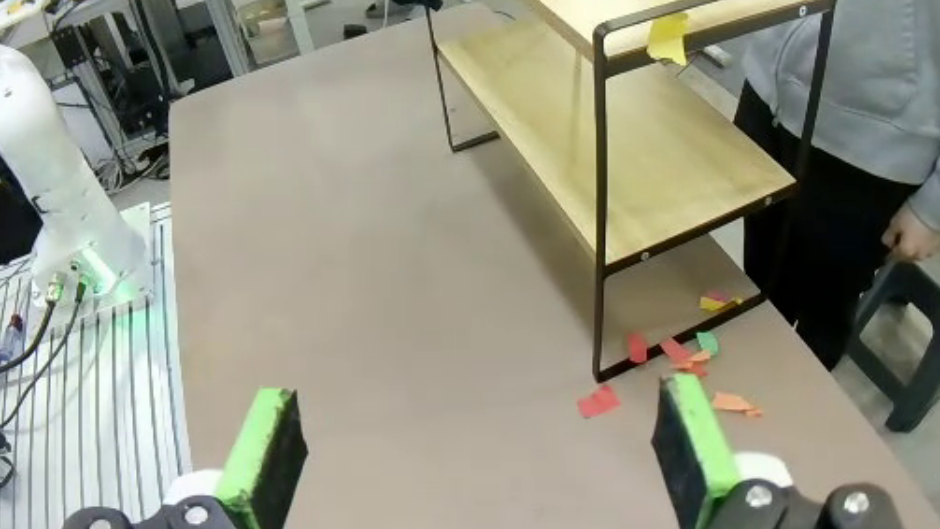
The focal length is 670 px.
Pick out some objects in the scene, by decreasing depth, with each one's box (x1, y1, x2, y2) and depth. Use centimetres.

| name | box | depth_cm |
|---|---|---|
| red paper scrap | [628, 333, 648, 365] | 61.7 |
| red paper scrap | [577, 387, 620, 419] | 59.0 |
| orange paper scrap | [712, 393, 761, 417] | 55.9 |
| yellow paper scrap | [647, 13, 690, 65] | 38.8 |

